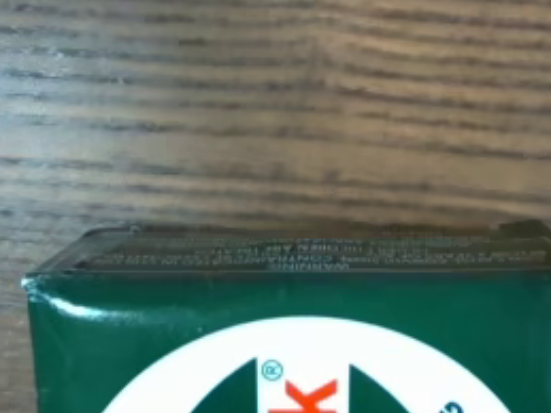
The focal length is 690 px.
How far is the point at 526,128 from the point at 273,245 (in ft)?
0.14

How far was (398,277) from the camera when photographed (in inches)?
2.91

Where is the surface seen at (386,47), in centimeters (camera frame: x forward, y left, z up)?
(10.1, -1.6, 2.3)

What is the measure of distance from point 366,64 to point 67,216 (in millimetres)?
51

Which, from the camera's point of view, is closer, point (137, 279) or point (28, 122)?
point (137, 279)

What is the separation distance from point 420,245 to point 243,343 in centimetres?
2.9

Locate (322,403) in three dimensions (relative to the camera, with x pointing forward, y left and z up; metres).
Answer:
(0.075, -0.005, -0.022)

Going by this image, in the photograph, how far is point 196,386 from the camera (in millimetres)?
76

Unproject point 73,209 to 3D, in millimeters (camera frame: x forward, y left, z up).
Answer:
(108, 31, -1)

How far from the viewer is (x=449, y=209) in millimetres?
102

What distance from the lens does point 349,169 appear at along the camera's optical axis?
10.3 cm

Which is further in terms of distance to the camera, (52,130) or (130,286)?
(52,130)

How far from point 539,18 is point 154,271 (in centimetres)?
6.5

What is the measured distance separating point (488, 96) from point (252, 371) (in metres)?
0.05

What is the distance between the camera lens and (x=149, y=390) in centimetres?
7.6

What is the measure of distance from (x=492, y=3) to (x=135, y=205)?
0.06 m

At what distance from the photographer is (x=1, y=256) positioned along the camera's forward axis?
0.359ft

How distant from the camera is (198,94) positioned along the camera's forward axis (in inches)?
4.10

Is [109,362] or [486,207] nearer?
[109,362]

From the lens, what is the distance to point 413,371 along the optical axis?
0.07 m

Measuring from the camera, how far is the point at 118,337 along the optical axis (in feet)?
0.25
